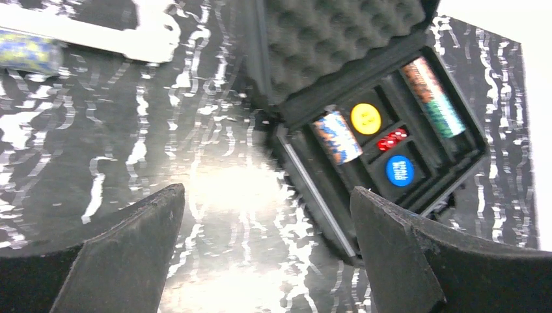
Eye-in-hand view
**What's the along-axis gap between the gripper tips and the blue round disc @ (x=399, y=169)?
a) 0.115 m
b) 0.492 m
c) 0.186 m
d) 0.303 m**
c)

**Sideways distance, fingertips to the blue round disc @ (x=399, y=169)?
a) right: 0.203 m
b) left: 0.203 m**
a)

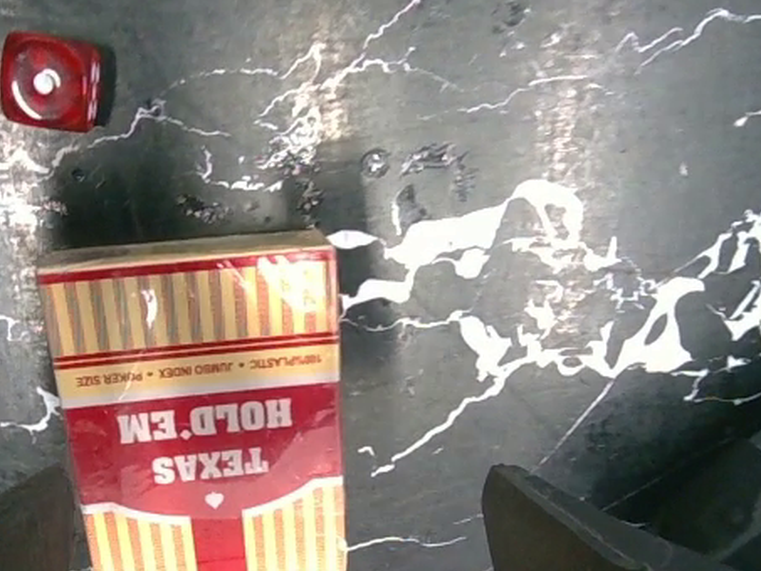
**What's the along-axis gap between the gripper tips and the red die @ (x=49, y=64)?
a) 0.452 m
b) 0.060 m
c) 0.118 m
d) 0.230 m**
b)

**Sideways distance, fingertips to the red die @ (x=49, y=64)?
a) right: 0.045 m
b) left: 0.045 m**
b)

